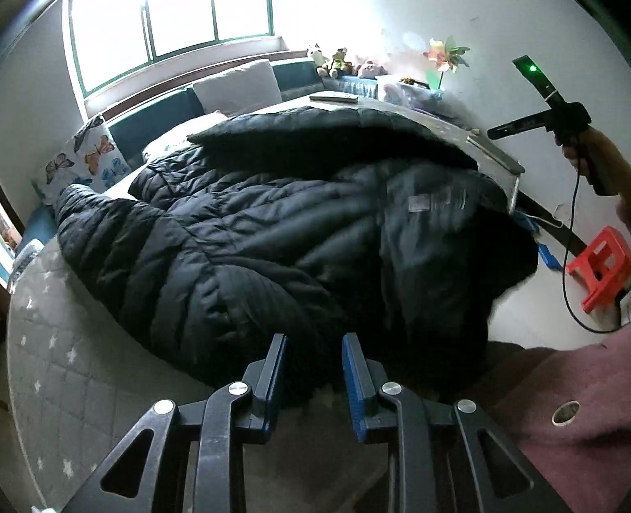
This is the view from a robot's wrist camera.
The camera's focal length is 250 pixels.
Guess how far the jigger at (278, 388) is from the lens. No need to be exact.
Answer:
No jigger in view, so I can't say.
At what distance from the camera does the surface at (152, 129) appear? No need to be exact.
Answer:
The surface at (152, 129) sits about 1.4 m away.
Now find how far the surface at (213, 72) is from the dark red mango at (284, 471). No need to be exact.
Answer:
I can't find the dark red mango in this picture.
